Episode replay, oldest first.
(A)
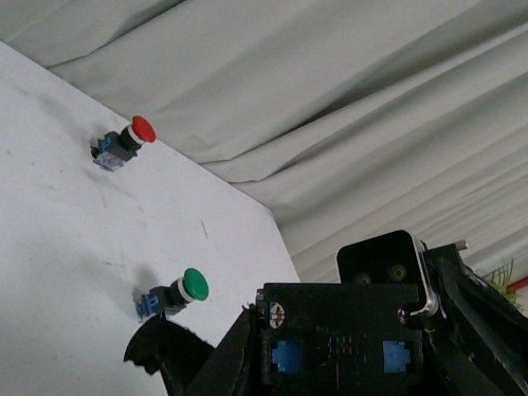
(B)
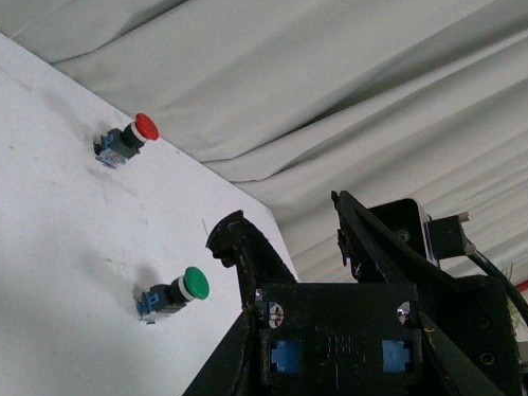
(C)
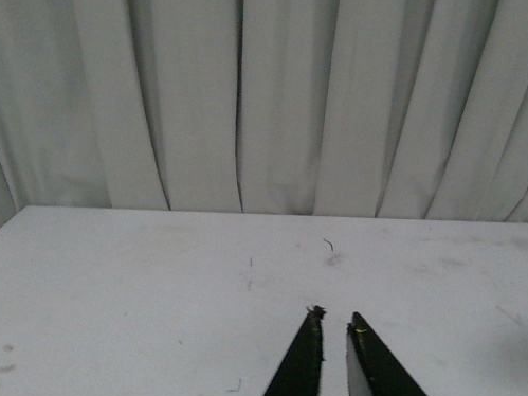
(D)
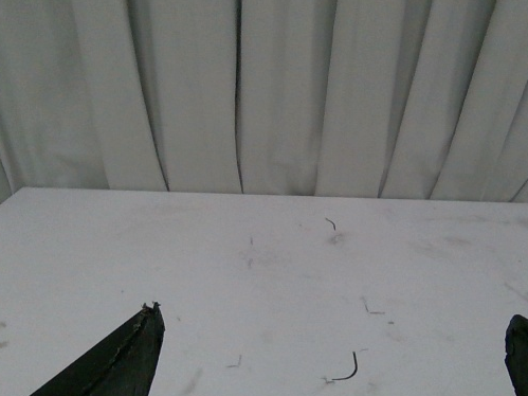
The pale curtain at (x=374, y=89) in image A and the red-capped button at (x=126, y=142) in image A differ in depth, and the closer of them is the red-capped button.
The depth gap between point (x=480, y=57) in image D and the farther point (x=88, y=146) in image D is 14 centimeters.
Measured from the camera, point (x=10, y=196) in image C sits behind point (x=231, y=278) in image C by 14 centimeters.
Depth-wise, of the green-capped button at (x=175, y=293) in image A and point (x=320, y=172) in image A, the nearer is the green-capped button at (x=175, y=293) in image A.
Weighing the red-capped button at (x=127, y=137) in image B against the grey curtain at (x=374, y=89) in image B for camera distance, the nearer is the red-capped button.
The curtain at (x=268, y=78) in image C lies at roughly 58 centimeters from the camera.
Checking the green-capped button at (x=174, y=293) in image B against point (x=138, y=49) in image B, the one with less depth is the green-capped button at (x=174, y=293) in image B.
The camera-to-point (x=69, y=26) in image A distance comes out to 50 centimeters.
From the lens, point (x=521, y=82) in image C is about 54 centimeters away.
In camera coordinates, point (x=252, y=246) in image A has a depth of 84 centimeters.
